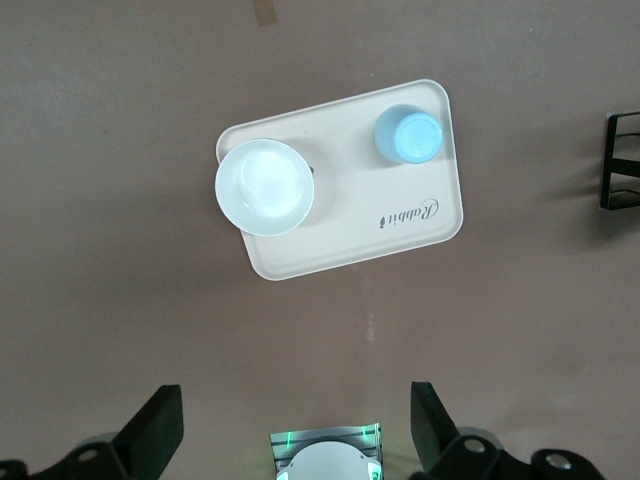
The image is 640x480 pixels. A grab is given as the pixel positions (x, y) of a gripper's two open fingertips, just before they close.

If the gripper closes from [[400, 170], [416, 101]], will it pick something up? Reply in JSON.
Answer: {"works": true}

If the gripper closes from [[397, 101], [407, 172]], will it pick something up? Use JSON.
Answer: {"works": true}

